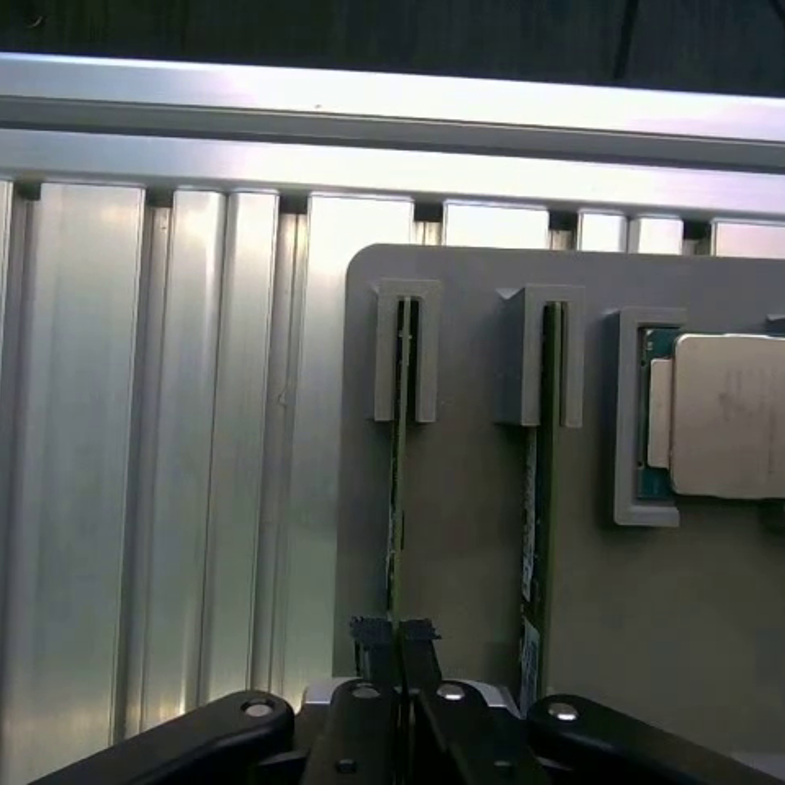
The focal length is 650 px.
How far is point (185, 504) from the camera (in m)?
0.19
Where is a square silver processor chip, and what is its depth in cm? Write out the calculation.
Location: (743, 437)
Edge pixels: (741, 498), (746, 336)
Size in pixels = √((746 - 741)² + (498 - 336)²) = 162 px
Real size ≈ 4.2 cm
Distance = focal length × real size / size in pixels = 650 × 4.2 / 162 = 16.9 cm
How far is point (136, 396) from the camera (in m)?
0.19
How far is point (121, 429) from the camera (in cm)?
18.9
